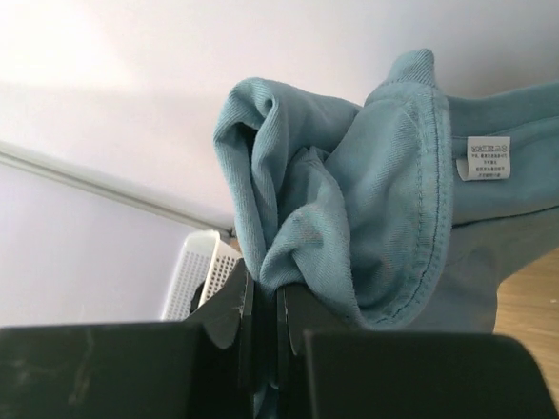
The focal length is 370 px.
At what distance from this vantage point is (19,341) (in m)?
0.033

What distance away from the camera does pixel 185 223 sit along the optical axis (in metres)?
1.032

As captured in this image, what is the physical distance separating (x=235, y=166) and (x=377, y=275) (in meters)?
0.062

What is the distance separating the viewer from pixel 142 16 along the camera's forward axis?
29.9cm

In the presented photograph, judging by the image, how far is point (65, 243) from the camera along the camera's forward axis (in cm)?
88.0

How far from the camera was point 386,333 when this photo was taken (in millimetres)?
34

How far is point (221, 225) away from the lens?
41.43 inches

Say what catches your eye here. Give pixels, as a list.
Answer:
- cloth [350, 207]

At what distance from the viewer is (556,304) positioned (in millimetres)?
356

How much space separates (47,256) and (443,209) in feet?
3.125

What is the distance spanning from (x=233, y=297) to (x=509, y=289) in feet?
1.313

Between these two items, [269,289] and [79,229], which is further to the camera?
[79,229]

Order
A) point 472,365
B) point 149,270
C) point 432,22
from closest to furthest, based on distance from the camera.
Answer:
1. point 472,365
2. point 432,22
3. point 149,270

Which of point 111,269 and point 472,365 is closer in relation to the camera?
point 472,365

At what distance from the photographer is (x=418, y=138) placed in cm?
14.4

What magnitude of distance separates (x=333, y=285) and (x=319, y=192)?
0.036 m

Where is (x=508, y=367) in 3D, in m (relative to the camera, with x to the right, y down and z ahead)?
(0.020, 0.013, 0.032)

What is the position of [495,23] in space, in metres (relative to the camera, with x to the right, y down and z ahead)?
(0.134, -0.115, 0.232)
